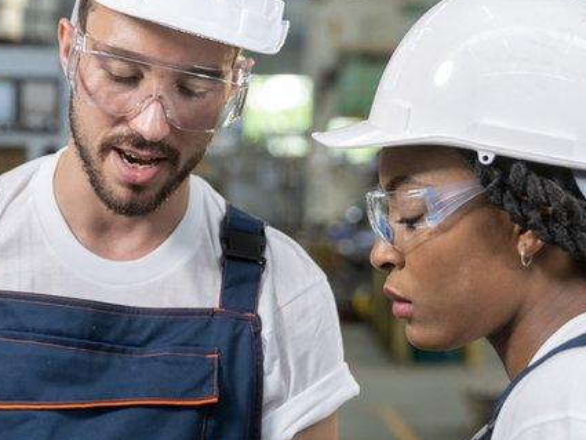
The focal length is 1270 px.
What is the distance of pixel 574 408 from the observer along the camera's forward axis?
3.52 ft

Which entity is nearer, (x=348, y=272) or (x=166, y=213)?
(x=166, y=213)

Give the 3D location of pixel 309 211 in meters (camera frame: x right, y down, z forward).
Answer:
(0.19, -0.09, 14.64)

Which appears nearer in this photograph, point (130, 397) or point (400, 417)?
point (130, 397)

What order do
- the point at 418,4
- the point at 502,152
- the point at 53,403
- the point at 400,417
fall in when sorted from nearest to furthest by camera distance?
the point at 502,152 < the point at 53,403 < the point at 400,417 < the point at 418,4

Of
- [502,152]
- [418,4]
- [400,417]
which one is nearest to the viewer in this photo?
[502,152]

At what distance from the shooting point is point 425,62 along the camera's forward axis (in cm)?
138

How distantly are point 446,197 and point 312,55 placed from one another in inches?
461

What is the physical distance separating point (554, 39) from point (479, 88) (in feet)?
0.29

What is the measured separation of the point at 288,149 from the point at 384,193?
14.9 m

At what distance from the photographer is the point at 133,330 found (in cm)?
172

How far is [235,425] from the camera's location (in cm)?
172

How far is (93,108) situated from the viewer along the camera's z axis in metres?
1.74

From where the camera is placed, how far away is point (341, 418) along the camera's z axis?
784 centimetres

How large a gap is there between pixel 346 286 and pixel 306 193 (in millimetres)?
1552

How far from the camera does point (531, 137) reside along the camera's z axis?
128cm

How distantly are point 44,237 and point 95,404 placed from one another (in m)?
0.26

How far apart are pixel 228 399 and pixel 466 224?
0.55 m

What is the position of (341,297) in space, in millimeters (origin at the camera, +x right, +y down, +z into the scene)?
(499, 803, 13272)

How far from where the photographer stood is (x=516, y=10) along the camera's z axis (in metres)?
1.32

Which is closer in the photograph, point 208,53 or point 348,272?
point 208,53

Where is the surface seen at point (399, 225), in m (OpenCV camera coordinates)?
(0.11, 0.01, 1.36)

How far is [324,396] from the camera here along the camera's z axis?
1.81 meters
